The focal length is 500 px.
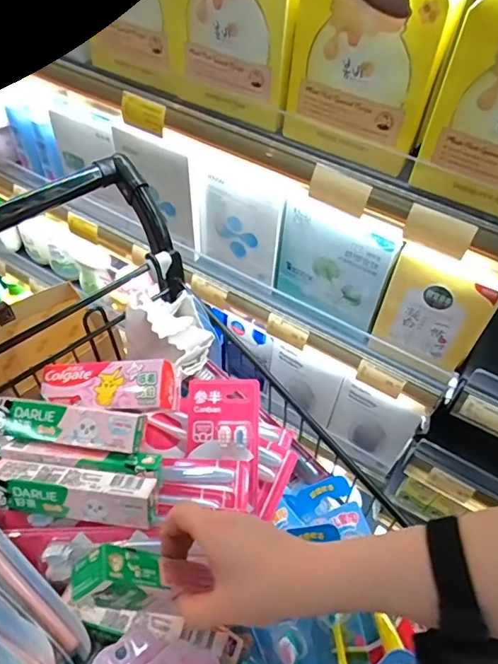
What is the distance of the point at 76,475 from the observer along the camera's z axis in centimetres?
44.7

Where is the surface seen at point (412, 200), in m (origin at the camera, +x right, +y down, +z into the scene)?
(0.163, -0.130, 0.492)

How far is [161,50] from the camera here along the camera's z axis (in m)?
0.562

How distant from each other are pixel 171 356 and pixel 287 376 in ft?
1.035

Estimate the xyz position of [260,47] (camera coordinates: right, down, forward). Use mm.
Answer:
(12, -279, 491)

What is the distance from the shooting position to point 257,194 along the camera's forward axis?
636 mm

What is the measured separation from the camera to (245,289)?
2.503 ft

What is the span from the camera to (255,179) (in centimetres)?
62.1

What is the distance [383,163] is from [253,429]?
301 mm

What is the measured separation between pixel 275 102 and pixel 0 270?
0.969 meters

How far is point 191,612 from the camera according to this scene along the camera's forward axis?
34.9 centimetres

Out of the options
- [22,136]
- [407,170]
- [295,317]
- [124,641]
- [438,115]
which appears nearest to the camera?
[124,641]

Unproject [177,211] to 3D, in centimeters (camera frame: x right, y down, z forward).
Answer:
(-10.4, -17.7, 73.4)

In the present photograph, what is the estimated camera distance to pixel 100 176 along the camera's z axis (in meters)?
0.591

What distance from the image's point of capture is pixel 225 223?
0.706 meters

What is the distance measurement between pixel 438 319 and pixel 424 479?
32.1cm

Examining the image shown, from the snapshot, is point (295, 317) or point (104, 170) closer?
point (104, 170)

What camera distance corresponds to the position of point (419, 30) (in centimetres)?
40.5

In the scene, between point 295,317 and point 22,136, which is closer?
point 295,317

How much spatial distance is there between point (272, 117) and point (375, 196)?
0.141 m

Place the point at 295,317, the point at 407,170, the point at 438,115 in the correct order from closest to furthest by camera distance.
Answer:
the point at 438,115 → the point at 407,170 → the point at 295,317

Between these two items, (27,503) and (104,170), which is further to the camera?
(104,170)

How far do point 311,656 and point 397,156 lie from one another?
463 mm
